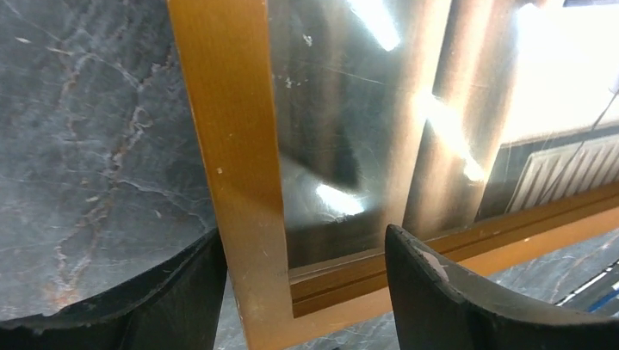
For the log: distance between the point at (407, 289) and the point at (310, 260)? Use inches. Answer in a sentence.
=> A straight line from the point at (407, 289) to the point at (310, 260) would be 2.4 in long.
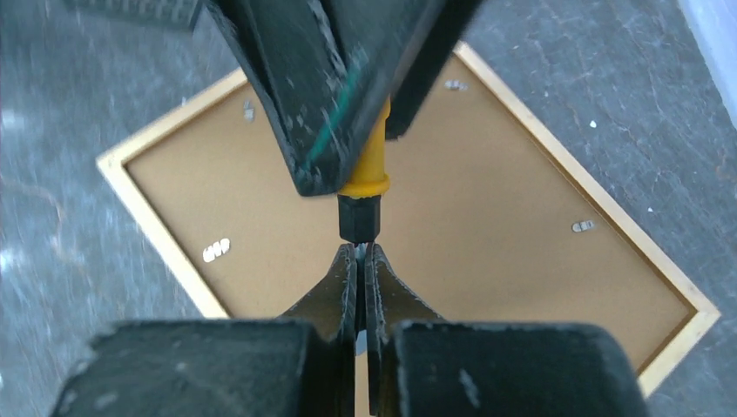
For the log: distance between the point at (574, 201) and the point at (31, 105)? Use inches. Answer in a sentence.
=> A straight line from the point at (574, 201) to the point at (31, 105) would be 19.8 in long.
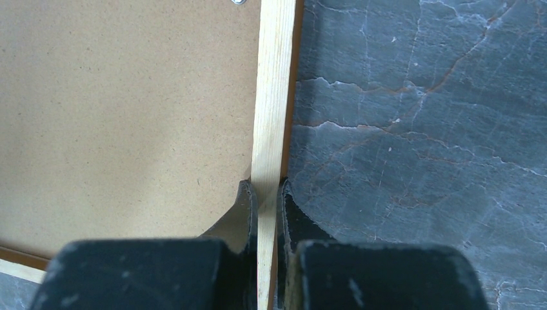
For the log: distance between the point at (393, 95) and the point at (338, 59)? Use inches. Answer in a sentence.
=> A straight line from the point at (393, 95) to the point at (338, 59) would be 1.2 in long.
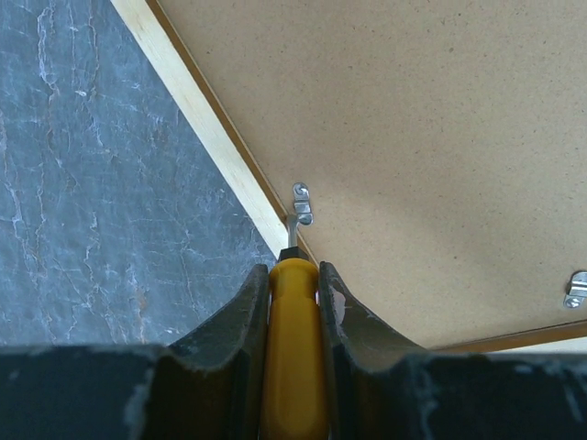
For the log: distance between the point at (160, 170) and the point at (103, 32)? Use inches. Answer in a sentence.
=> A straight line from the point at (160, 170) to the point at (103, 32) would be 2.9 in long.
